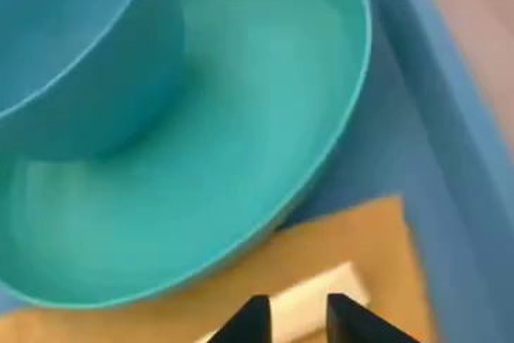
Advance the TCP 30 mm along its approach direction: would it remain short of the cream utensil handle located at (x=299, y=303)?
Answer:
yes
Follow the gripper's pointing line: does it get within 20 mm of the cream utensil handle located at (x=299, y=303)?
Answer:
no
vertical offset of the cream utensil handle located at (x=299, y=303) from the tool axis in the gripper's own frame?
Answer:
down 33 mm
